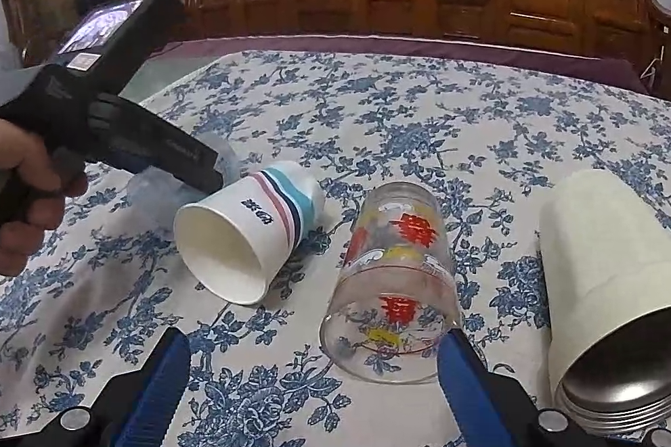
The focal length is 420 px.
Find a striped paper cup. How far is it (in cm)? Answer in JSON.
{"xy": [245, 234], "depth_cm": 22.1}
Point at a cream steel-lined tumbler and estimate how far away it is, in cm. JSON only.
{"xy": [627, 287], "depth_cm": 12.6}
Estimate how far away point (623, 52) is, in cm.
86.8
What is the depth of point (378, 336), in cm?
22.3
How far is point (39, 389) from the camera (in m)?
0.211
